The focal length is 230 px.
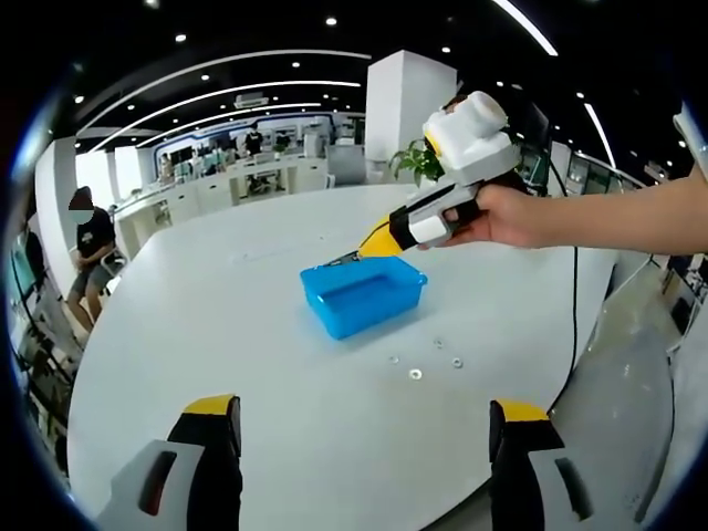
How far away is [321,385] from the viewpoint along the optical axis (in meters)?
0.263

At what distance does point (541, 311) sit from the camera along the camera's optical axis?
0.376 m

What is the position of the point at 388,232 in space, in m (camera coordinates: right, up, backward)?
(0.021, 0.052, -0.224)

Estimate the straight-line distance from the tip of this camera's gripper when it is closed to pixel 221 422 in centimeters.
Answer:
7.7

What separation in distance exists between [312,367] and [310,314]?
0.102 m

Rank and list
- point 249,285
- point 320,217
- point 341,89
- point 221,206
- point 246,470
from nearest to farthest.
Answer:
point 246,470
point 249,285
point 320,217
point 221,206
point 341,89

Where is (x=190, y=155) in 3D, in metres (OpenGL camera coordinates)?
(-3.531, 2.627, -3.141)

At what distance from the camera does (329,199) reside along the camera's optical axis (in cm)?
91.6

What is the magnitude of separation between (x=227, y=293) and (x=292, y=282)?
13.6 centimetres

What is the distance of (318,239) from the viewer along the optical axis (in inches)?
23.33

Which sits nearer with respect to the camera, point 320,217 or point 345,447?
point 345,447

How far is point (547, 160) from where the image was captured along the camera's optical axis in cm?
129.4

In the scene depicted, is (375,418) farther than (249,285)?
No

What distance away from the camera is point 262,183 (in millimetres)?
4165

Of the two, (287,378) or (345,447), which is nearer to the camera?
(345,447)

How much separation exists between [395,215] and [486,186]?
10.2cm

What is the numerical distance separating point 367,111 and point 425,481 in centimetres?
374.2

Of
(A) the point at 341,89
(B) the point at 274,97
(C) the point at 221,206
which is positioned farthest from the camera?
(A) the point at 341,89

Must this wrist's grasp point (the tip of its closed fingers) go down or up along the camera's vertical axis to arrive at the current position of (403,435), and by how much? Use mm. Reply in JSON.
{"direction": "down", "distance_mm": 101}

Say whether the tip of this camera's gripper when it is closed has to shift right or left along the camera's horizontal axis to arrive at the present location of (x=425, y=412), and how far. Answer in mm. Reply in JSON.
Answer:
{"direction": "right", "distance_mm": 63}

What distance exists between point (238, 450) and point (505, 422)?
0.363 feet

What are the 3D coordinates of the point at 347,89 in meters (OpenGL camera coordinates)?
(-0.449, 4.641, -4.047)

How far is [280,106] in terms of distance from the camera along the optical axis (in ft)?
13.216

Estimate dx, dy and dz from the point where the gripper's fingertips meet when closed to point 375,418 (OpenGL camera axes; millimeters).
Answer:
(6, -88, -114)

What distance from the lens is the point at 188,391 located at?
0.740ft

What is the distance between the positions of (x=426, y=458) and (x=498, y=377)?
150 millimetres

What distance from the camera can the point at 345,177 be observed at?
2410 millimetres
